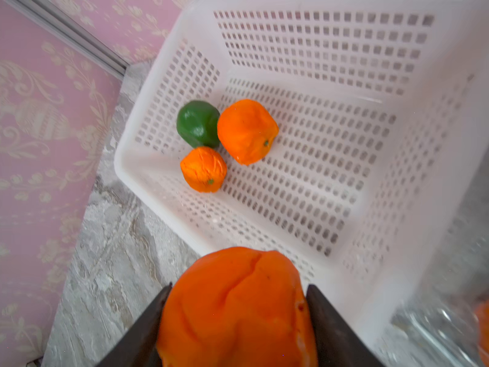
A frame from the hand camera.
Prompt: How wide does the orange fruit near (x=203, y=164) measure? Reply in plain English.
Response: I'd say 2.5 inches.

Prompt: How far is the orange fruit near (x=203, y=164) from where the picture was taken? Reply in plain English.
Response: That's 11.1 inches.

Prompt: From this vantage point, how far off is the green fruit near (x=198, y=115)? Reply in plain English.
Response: That's 11.5 inches.

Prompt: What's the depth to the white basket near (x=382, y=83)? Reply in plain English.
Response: 9.0 inches, roughly.

